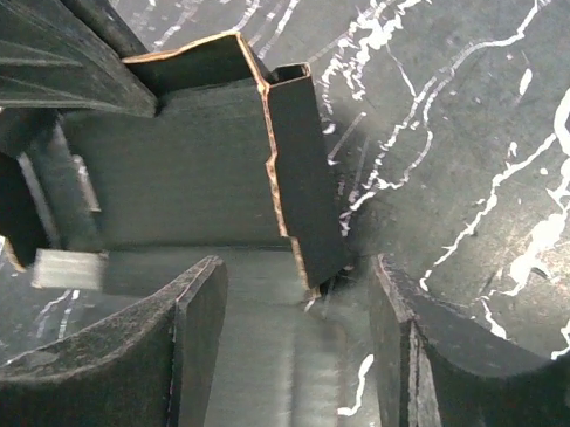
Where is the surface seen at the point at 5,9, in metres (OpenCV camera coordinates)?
(-0.099, -0.073, 0.186)

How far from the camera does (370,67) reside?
0.231m

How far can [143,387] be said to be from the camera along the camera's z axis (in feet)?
0.263

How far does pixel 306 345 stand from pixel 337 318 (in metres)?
0.019

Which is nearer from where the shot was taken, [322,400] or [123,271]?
[322,400]

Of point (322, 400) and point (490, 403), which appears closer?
point (490, 403)

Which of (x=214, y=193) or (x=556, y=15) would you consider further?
(x=214, y=193)

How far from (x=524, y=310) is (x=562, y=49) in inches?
4.03

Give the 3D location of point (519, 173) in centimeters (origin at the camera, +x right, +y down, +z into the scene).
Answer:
(9.0, -1.5, 18.9)

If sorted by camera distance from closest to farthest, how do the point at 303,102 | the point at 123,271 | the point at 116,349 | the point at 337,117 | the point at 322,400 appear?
the point at 116,349
the point at 303,102
the point at 322,400
the point at 337,117
the point at 123,271

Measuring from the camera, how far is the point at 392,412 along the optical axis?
10.2 cm

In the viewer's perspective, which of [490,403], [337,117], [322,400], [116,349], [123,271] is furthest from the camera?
[123,271]

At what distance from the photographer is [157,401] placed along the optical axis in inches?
3.43

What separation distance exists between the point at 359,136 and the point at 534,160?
0.244 feet

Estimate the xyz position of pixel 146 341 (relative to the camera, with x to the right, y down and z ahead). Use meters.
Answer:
(-0.023, 0.021, 0.086)

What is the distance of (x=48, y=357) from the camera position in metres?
0.078

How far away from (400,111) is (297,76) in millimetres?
62

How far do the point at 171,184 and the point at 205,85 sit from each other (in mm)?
52

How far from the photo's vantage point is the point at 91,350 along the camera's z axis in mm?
81

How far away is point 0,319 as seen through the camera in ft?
1.060

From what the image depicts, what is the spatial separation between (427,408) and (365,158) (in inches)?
6.35

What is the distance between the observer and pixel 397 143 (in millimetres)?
216

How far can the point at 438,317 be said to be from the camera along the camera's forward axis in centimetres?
9.3
